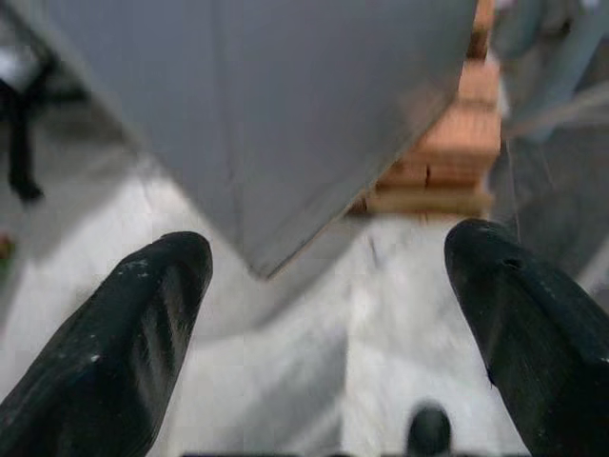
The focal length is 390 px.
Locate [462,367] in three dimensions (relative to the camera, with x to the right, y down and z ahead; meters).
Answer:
(0.266, 0.237, 0.654)

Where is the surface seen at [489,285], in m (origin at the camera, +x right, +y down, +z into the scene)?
(0.037, 0.012, 0.078)

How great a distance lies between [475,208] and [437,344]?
0.880 feet

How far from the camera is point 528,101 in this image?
839 millimetres

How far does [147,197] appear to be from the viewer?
0.938 m

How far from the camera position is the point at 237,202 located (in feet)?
1.217

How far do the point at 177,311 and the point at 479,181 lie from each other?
706mm

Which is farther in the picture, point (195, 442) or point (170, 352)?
point (195, 442)

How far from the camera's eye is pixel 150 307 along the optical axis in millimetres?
67

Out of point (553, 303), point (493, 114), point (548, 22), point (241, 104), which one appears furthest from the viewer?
point (548, 22)

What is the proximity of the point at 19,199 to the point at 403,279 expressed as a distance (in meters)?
1.005

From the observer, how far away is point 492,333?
3.16 inches

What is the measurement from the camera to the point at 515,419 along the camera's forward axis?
0.080 metres

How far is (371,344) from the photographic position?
702 millimetres

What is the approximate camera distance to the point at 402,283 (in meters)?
0.735

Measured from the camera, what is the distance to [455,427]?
621 mm

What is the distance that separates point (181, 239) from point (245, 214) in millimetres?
303

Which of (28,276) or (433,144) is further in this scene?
(28,276)

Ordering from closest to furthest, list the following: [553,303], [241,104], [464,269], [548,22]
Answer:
[553,303] < [464,269] < [241,104] < [548,22]

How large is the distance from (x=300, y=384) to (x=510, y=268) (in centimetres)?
68.6

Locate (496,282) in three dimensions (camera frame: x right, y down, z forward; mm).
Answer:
(37, 11, 76)

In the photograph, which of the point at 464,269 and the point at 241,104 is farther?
the point at 241,104

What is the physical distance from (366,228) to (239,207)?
0.459 m
